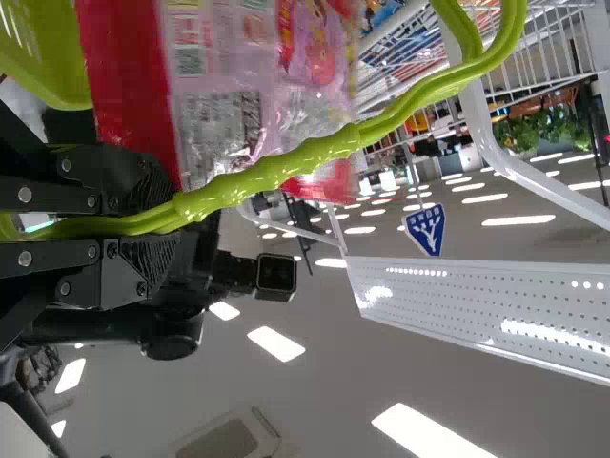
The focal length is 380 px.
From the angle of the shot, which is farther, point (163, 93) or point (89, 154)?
point (163, 93)

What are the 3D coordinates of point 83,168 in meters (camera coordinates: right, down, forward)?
(-0.075, -0.019, 0.126)

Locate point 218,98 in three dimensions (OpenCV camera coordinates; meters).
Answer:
(-0.048, -0.071, 0.211)

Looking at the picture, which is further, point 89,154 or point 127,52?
point 127,52

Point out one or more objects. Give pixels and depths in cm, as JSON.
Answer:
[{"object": "green handle", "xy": [285, 168], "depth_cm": 15.3}]

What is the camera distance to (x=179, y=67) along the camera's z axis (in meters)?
0.198

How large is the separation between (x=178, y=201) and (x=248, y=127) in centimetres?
9.2

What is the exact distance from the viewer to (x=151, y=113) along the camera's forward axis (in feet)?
0.648

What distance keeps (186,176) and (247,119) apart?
5.1 centimetres

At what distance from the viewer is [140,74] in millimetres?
195

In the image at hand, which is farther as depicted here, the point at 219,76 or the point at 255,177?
the point at 219,76

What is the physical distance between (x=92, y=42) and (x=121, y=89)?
28 millimetres

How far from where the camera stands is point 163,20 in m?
0.194

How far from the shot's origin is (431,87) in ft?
0.519

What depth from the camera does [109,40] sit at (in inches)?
7.59

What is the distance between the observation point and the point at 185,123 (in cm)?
20.2

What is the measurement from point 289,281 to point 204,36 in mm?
241

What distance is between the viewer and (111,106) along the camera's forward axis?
0.198 m
